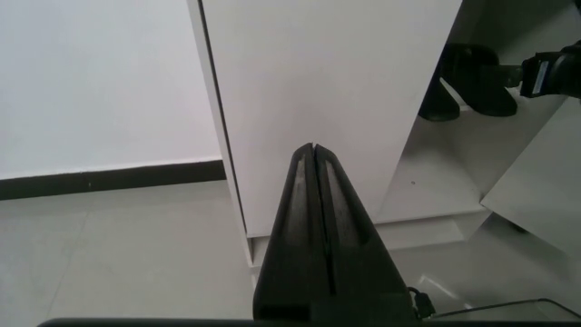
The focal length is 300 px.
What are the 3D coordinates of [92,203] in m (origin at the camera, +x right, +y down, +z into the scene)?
(-0.411, 0.076, 0.609)

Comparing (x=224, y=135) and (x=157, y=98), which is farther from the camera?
(x=157, y=98)

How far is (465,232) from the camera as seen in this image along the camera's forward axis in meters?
0.57

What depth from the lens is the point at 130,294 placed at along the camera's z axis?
50.6cm

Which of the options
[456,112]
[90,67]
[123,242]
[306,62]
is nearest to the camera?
[306,62]

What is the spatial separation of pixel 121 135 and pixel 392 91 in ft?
1.60

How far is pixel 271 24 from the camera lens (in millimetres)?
222

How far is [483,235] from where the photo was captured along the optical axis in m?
0.59

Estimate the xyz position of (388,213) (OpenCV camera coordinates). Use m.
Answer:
(0.159, 0.076, 0.477)

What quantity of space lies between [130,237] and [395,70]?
550mm

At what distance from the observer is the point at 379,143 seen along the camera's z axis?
13.18 inches

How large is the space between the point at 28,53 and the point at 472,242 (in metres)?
0.82

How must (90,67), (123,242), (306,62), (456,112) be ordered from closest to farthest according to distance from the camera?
(306,62) → (456,112) → (90,67) → (123,242)

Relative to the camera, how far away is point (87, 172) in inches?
23.07

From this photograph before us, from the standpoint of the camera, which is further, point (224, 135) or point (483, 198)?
point (483, 198)

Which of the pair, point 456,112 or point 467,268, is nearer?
point 456,112

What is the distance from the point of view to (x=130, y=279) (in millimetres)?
522

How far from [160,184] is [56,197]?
0.713 ft

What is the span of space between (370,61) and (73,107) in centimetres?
49.9

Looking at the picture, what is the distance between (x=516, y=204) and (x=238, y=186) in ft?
1.35

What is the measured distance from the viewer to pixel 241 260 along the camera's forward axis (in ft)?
1.78

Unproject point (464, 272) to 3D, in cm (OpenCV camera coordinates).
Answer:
(32.0, 19.4, 54.0)

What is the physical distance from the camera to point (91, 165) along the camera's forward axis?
0.58 meters
